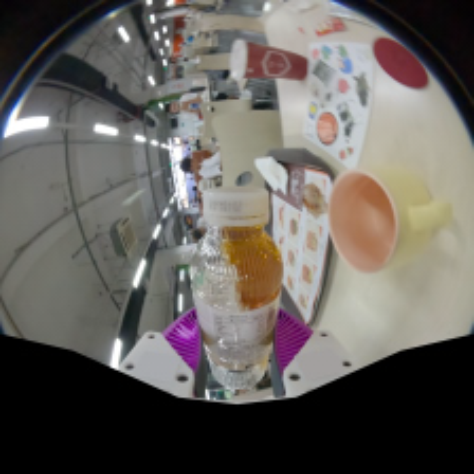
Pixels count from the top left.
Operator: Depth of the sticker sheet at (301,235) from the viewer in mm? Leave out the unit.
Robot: 388
